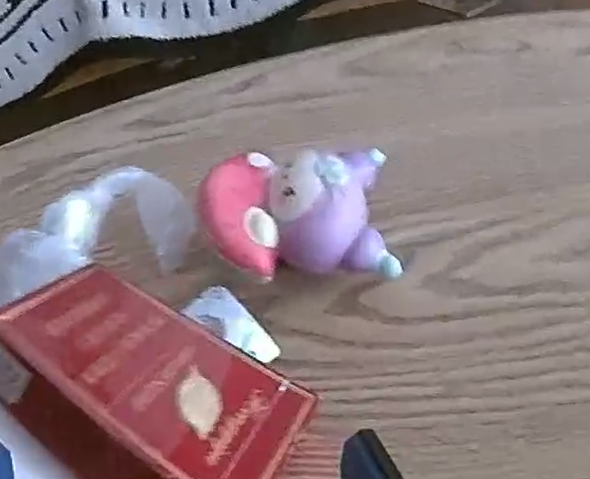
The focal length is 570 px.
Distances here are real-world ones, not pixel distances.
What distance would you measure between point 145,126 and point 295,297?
7.09 inches

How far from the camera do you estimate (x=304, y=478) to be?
0.557 feet

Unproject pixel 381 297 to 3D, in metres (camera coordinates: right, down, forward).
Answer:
(0.033, 0.022, 0.213)

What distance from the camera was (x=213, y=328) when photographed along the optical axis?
0.609 ft

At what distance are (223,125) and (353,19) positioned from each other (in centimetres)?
55.3

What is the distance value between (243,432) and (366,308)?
0.267 ft

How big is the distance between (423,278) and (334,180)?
51mm

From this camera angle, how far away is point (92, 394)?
5.16 inches

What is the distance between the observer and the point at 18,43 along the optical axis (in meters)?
0.77

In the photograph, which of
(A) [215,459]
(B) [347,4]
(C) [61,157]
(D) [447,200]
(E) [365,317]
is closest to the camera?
(A) [215,459]

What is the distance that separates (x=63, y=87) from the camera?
0.83 meters

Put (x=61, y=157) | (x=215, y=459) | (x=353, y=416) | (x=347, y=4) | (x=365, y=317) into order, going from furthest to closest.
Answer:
(x=347, y=4), (x=61, y=157), (x=365, y=317), (x=353, y=416), (x=215, y=459)

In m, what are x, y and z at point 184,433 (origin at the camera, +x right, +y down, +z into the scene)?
(-0.027, 0.050, 0.137)

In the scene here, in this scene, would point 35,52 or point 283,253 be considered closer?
point 283,253

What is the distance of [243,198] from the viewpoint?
0.21 meters

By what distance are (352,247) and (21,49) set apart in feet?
2.56

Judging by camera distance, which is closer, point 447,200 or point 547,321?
point 547,321

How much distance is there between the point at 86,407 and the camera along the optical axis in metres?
0.13

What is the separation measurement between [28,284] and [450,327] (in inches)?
6.34

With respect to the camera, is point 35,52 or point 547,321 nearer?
point 547,321

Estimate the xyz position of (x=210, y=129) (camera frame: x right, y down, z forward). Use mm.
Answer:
(-47, -64, 321)

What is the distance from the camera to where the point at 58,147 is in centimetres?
35.7

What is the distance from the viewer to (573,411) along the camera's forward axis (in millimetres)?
164
